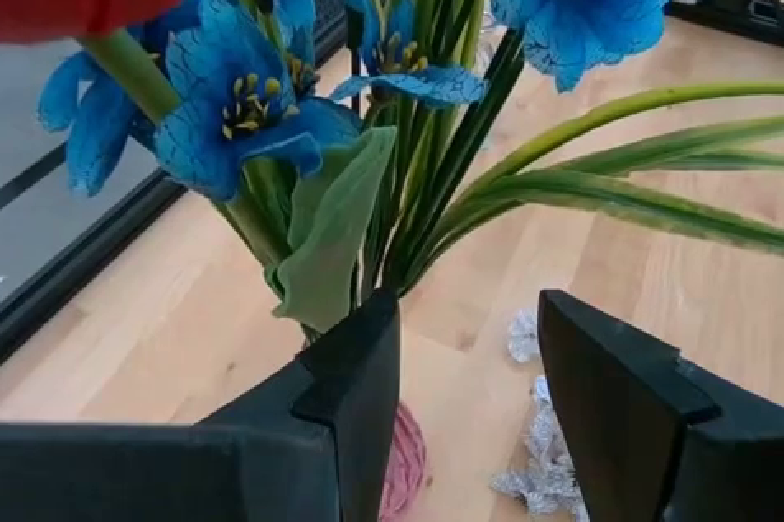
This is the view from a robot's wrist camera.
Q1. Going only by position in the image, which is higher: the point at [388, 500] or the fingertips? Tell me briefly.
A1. In the image, the fingertips appear higher than the point at [388, 500].

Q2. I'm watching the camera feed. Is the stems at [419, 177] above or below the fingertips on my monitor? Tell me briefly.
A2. The stems at [419, 177] appears above the fingertips in the camera image.

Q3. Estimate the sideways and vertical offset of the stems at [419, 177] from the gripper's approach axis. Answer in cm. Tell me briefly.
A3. Move 1.1 centimetres left and 2.4 centimetres up.

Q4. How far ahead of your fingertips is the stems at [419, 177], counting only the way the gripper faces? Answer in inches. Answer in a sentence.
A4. Depth-wise, along the approach, the stems at [419, 177] lies in front of the fingers by 1.1 inches.

